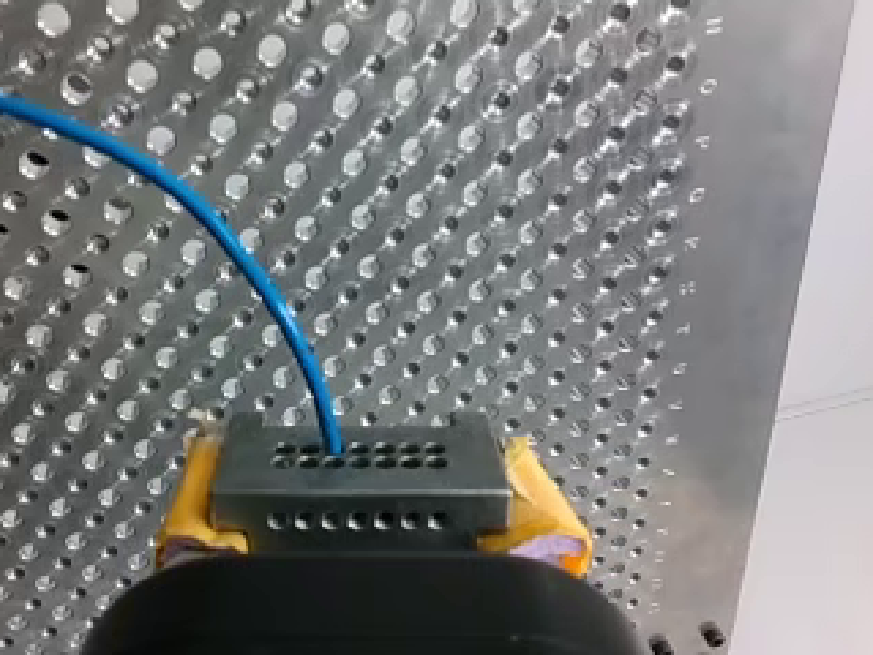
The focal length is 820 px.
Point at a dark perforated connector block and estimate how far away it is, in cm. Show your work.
Location: (410, 495)
Opposite edges: (216, 483), (506, 483)
Apparent size = 506 - 216 = 290 px
True size ≈ 4.0 cm
Depth = focal length * true size / apparent size = 820 * 4.0 / 290 = 11.3 cm
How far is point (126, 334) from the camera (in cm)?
29.8
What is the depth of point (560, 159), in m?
0.29
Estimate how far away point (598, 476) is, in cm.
37.9
